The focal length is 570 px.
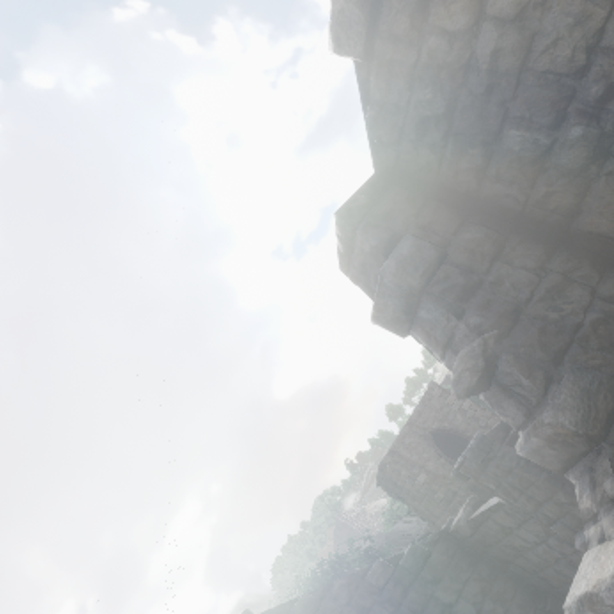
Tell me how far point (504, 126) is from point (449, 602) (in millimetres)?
10630

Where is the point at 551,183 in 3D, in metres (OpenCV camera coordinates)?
(2.29, -1.12, 6.10)

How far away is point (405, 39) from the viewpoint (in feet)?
19.4

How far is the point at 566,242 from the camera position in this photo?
254 inches

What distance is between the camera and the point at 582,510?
530 centimetres

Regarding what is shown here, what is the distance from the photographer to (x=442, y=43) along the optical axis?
5745 mm

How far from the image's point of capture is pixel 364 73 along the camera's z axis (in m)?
6.36

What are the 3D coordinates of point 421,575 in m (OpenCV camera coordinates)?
(2.57, 6.22, 12.84)

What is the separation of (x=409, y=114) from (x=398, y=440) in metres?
28.3

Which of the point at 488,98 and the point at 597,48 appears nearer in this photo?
the point at 597,48

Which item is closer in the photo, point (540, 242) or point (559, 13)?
point (559, 13)

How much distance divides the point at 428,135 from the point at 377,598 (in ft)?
33.8

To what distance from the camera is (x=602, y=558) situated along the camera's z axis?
4706mm

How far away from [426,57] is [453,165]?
1139 millimetres

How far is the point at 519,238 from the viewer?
256 inches

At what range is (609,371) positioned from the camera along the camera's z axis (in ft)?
17.9

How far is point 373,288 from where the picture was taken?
676 cm

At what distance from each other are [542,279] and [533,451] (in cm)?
173

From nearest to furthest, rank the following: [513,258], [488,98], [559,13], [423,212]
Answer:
1. [559,13]
2. [488,98]
3. [513,258]
4. [423,212]

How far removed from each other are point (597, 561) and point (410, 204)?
3.98 metres

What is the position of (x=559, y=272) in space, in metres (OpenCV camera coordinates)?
(2.46, -0.28, 6.21)

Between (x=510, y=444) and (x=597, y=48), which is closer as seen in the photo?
(x=597, y=48)

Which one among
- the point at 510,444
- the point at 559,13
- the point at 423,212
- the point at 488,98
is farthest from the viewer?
the point at 510,444
